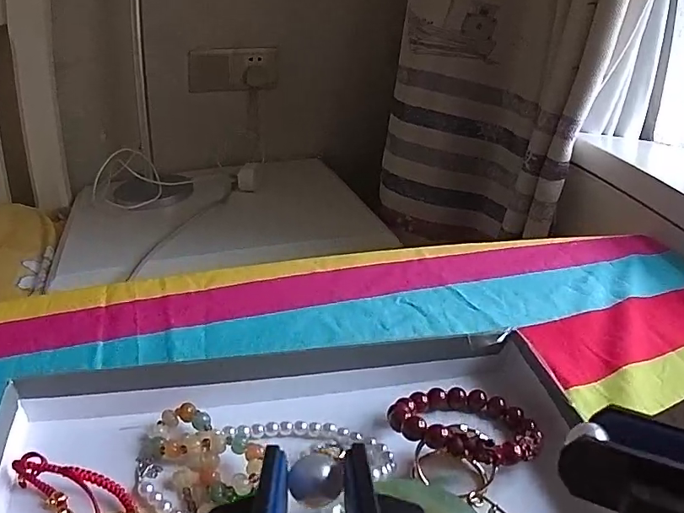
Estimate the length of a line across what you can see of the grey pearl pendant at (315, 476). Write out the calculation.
True span ~ 1.4 cm
Opposite edges: (315, 451), (315, 507)
Span in pixels = 507 - 451 = 56 px
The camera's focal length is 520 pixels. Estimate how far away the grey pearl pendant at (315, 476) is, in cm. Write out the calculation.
Depth = focal length * true span / span in pixels = 520 * 1.4 / 56 = 13.0 cm
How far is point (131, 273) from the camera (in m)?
0.667
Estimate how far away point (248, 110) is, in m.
0.965
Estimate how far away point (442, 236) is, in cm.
82.5
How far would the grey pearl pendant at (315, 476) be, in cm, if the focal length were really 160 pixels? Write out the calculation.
Depth = focal length * true span / span in pixels = 160 * 1.4 / 56 = 4.0 cm
